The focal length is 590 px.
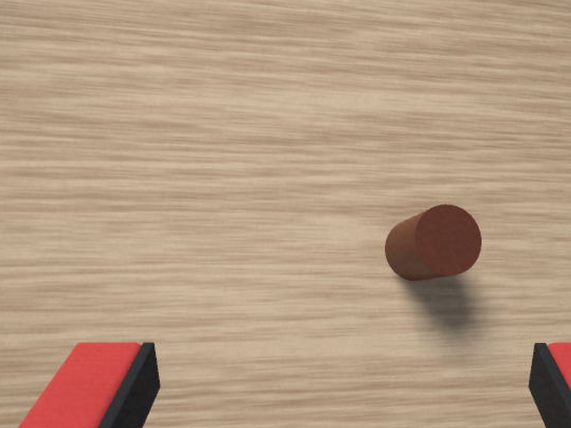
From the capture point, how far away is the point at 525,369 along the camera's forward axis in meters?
0.21

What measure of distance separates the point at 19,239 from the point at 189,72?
7.8 centimetres

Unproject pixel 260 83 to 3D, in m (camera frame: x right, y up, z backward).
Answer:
(-0.009, 0.047, -0.214)

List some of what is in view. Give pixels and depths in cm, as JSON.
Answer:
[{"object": "cylinder", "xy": [433, 244], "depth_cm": 17.9}]

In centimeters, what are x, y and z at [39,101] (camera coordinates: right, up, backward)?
(-8.0, 3.7, -20.3)

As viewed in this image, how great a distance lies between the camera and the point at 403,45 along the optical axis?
0.22m

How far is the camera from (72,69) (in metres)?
0.21

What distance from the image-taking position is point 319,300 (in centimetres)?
20.4

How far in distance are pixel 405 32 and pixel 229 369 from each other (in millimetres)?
141

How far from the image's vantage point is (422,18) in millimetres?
227

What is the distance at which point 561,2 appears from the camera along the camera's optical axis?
23.7cm

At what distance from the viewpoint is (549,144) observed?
22.5cm

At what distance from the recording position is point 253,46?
21.6cm

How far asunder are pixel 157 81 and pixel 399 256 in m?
0.10
